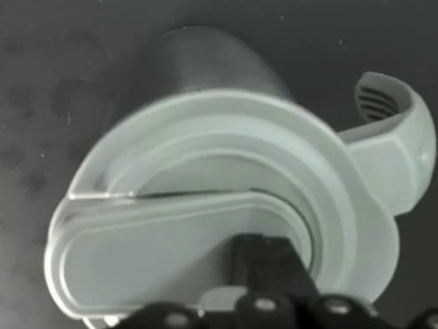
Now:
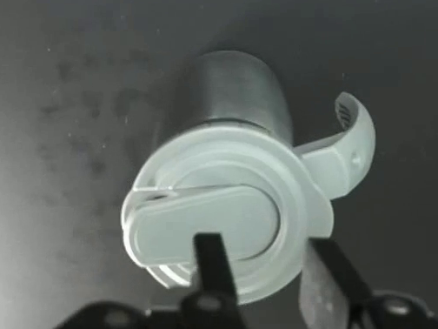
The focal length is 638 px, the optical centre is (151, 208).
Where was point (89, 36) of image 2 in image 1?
[12, 12]
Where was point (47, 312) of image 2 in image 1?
out of view
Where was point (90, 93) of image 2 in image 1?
[19, 88]
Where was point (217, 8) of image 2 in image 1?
out of view
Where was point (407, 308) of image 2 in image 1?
on the gripper
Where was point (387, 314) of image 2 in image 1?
on the gripper
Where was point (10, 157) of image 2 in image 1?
out of view
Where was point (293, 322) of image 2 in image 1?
out of view
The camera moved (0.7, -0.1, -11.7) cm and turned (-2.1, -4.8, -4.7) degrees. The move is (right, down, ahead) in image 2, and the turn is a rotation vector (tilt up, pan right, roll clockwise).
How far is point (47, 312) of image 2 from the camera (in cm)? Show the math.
In image 1: out of view, so can't triangulate
Depth ≈ 60.3 cm
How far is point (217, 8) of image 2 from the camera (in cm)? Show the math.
In image 1: out of view, so can't triangulate
Depth ≈ 48.5 cm
